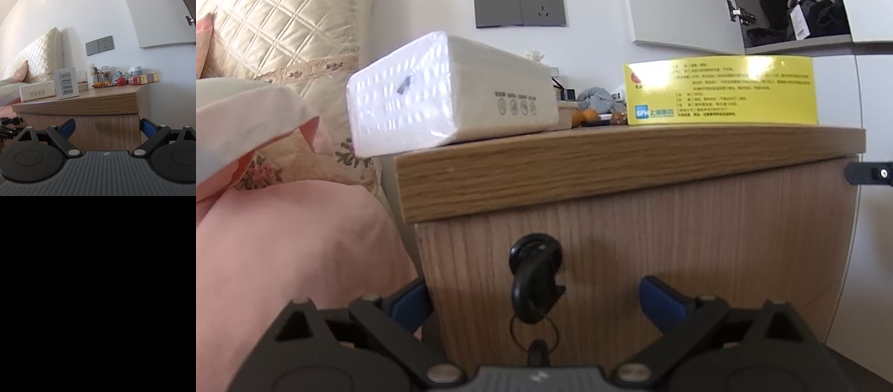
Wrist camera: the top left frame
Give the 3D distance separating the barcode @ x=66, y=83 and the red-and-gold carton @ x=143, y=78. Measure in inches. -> 6.5
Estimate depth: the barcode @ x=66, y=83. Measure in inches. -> 7.3
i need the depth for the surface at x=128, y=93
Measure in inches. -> 4.9
